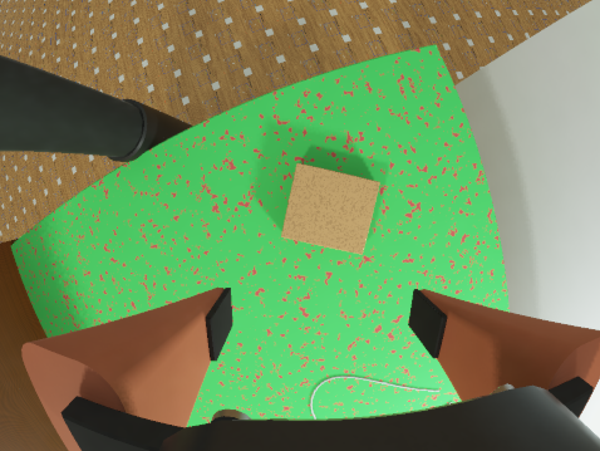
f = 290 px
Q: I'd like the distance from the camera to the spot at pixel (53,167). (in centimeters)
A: 126.9 cm from the camera.
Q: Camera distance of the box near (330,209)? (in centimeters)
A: The camera is 32.7 cm from the box near (330,209).
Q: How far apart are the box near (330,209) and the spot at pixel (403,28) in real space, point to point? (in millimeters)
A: 1283 mm
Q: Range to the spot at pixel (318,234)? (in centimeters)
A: Estimated at 33.2 cm.
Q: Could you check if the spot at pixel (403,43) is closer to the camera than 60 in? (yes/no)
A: Yes.
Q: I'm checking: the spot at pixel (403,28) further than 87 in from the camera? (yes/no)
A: No.
